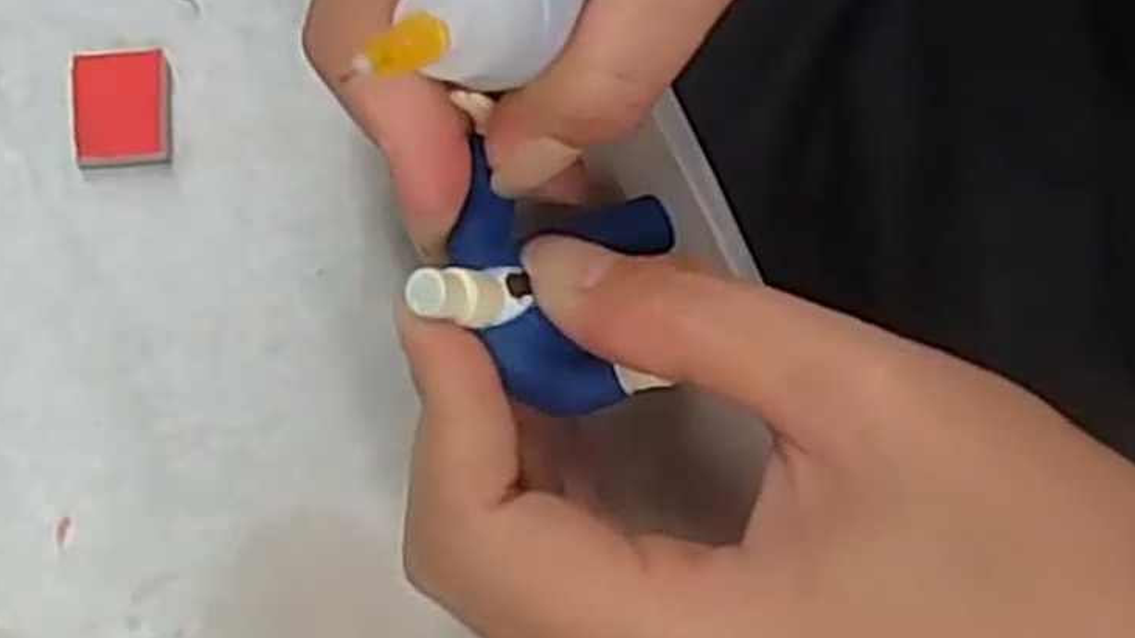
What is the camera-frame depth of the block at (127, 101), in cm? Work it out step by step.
Edge pixels: (120, 49), (120, 167)
Actual size across the view ≈ 2.3 cm
Size in the image = 167 − 49 = 118 px
Focal length ≈ 1200 px
Distance = focal length × actual size / size in the image = 1200 × 2.3 / 118 = 23.4 cm
